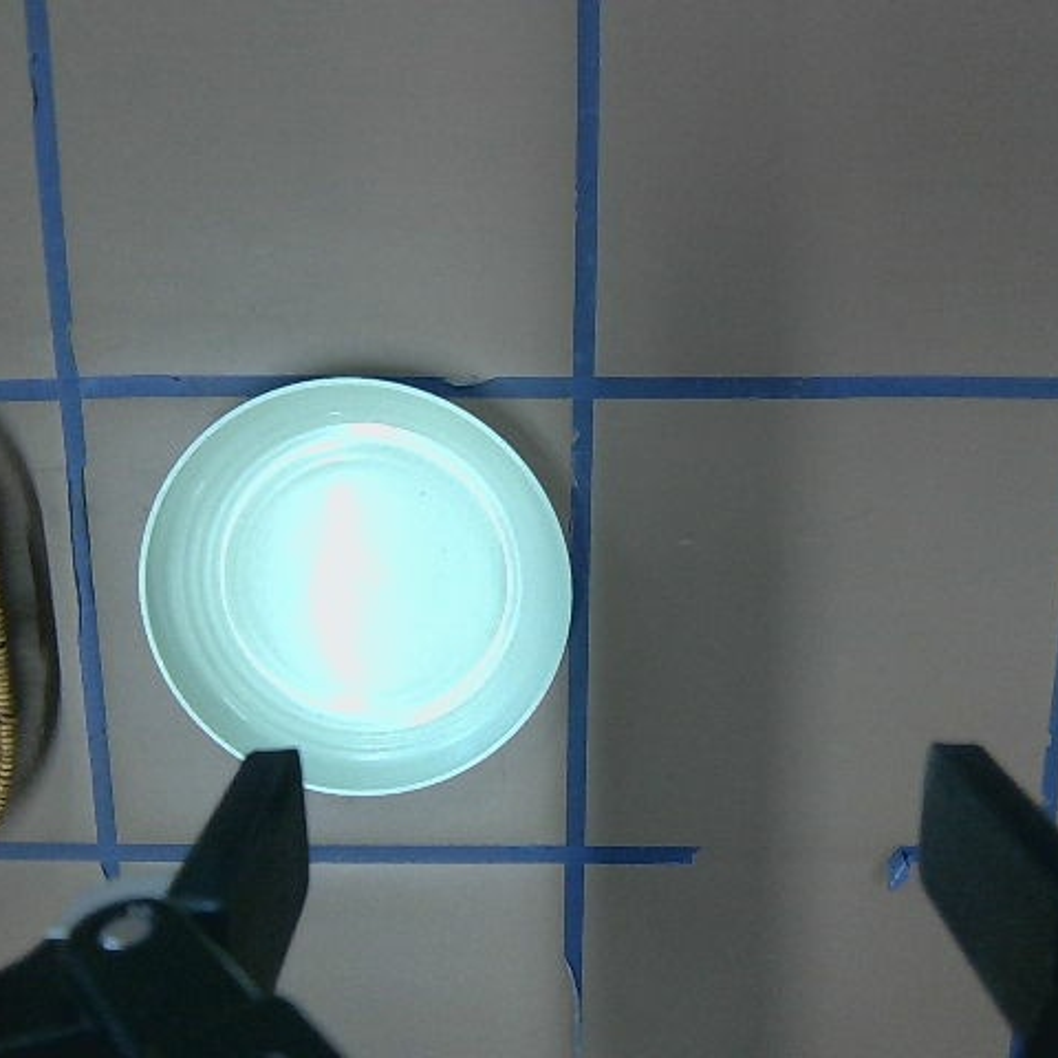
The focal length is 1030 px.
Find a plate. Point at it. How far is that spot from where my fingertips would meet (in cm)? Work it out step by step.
Where the fingertips would meet: pixel (611, 776), depth ≈ 15.9 cm
Plate: pixel (355, 556), depth ≈ 48.4 cm
Forward = object depth − fingertip depth = 48.4 − 15.9 = 32.5 cm
Right of the fingertips ≈ -9.7 cm
Down from the fingertips ≈ -2.4 cm
Straight-line distance = √(forward² + right² + down²) = √(32.5² + (-9.7)² + (-2.4)²) = 34.0 cm
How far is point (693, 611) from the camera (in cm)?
49.6
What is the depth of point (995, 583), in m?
0.49
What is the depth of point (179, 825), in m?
0.52
